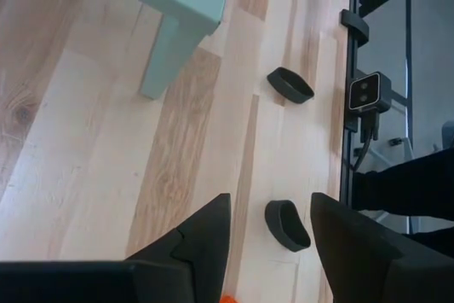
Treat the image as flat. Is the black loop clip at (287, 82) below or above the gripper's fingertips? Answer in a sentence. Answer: The black loop clip at (287, 82) appears above the gripper's fingertips in the image.
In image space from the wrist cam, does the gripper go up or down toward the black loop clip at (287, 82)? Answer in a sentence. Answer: Camera frame says up.
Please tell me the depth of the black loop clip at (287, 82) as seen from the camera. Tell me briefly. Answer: About 12.8 inches from the camera.
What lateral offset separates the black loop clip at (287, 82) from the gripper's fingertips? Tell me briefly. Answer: From here, 1.4 inches right.
